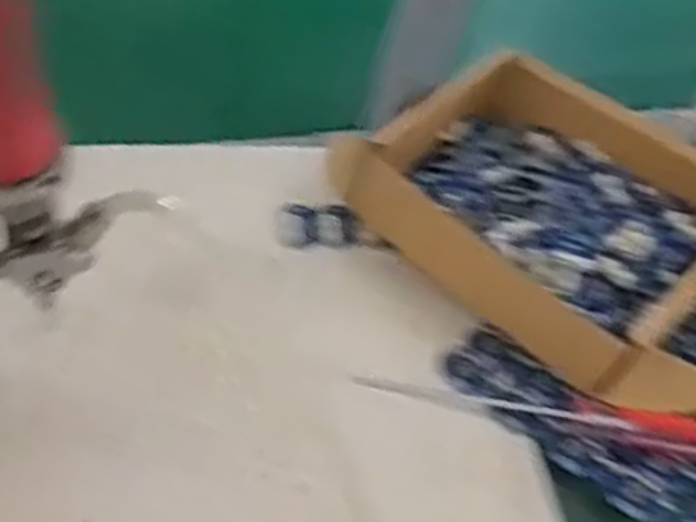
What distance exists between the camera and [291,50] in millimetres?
1081

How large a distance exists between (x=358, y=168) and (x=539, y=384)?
0.471 ft

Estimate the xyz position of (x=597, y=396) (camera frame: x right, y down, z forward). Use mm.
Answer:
(114, 65, 511)

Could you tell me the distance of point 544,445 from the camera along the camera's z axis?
1.649 ft

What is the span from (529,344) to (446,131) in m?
0.146

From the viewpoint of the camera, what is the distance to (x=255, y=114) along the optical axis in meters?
1.109

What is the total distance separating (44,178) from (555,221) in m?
0.315

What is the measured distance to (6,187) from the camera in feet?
0.981

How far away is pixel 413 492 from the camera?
18.83 inches

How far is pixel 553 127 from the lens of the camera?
0.592 metres

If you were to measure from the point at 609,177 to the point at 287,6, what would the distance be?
1.854 feet

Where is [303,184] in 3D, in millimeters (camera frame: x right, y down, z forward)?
(-28, -46, 577)

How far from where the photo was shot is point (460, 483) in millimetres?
487

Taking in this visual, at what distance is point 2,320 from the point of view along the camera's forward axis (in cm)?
48.0

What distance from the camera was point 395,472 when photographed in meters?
0.483

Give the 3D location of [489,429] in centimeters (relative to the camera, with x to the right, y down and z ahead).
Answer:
(6.4, 8.2, 50.6)

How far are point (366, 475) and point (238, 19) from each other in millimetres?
676
